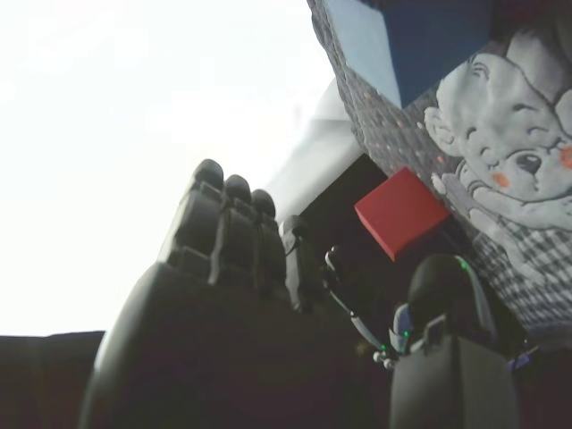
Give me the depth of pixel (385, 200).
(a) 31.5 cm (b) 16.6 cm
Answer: (a) 31.5 cm
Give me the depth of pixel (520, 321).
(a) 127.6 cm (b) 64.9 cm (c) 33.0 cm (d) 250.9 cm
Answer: (c) 33.0 cm
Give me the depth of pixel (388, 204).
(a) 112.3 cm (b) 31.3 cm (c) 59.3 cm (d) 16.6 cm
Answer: (b) 31.3 cm
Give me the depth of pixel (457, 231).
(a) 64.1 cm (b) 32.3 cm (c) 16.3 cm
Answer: (b) 32.3 cm
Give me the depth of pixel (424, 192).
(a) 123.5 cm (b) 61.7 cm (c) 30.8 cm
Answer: (c) 30.8 cm
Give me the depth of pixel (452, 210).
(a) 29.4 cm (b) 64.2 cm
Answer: (a) 29.4 cm
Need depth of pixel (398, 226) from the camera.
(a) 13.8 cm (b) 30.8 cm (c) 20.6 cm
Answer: (b) 30.8 cm
